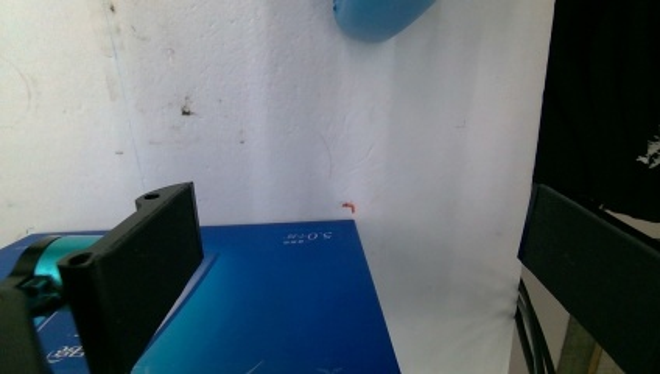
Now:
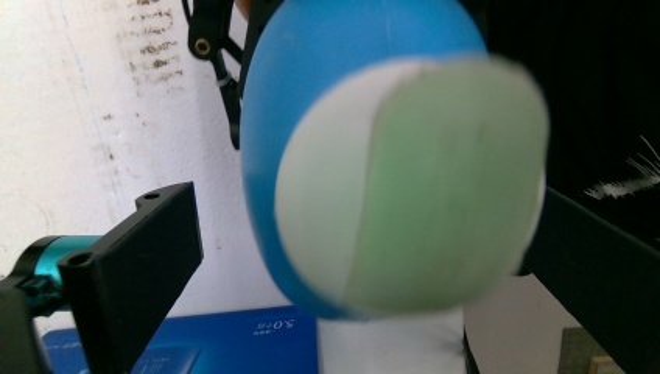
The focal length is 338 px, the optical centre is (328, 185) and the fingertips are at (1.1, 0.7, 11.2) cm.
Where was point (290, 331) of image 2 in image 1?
[328, 241]
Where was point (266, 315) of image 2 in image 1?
[297, 227]
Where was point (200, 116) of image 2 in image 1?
out of view
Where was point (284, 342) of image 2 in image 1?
[322, 250]
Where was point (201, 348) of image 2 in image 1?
[219, 252]
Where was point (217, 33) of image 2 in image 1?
out of view
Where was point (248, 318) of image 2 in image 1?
[275, 229]
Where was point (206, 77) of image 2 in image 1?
out of view
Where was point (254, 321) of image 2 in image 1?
[283, 232]
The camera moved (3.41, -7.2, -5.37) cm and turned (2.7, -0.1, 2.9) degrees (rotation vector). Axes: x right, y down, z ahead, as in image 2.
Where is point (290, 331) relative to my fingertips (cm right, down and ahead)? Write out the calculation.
Match in image 1: (328, 241)
Lens distortion: small
With the camera's turn undone = (328, 241) rotated by (-2.7, 0.1, -2.9) degrees = (332, 257)
Disparity in y = 257 - 331 = -74 px
Pixels from centre = 257 - 185 = 72 px
Depth = (focal length × move down - pixels from centre × move ahead) / disparity = (338 × (-7.2) - 72 × (-5.37)) / (-74) = (-2433.6 - (-386.64)) / (-74) = -2046.96 / (-74) = 27.7 cm
Right of the camera = (x - centre x) × depth / focal length = (290 - 328) × 27.7 / 338 = -3.1 cm
Down from the camera = (y - centre y) × depth / focal length = (331 - 185) × 27.7 / 338 = 12.0 cm
From the fingertips = (right, down, depth) - fingertips = (-3.1, 12.0, 27.7) - (1.1, 0.7, 11.2) = (-4.2, 11.3, 16.5) cm
Would closing now pinch that exact spot? no
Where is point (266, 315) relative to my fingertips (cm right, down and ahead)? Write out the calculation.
Match in image 1: (297, 227)
Lens distortion: small
With the camera's turn undone = (297, 227) rotated by (-2.7, 0.1, -2.9) degrees = (300, 245)
Disparity in y = 245 - 315 = -70 px
Pixels from centre = 245 - 185 = 60 px
Depth = (focal length × move down - pixels from centre × move ahead) / disparity = (338 × (-7.2) - 60 × (-5.37)) / (-70) = (-2433.6 - (-322.2)) / (-70) = -2111.4 / (-70) = 30.2 cm
Right of the camera = (x - centre x) × depth / focal length = (266 - 328) × 30.2 / 338 = -5.5 cm
Down from the camera = (y - centre y) × depth / focal length = (315 - 185) × 30.2 / 338 = 11.6 cm
From the fingertips = (right, down, depth) - fingertips = (-5.5, 11.6, 30.2) - (1.1, 0.7, 11.2) = (-6.6, 10.9, 19.0) cm
Would closing now pinch that exact spot? no
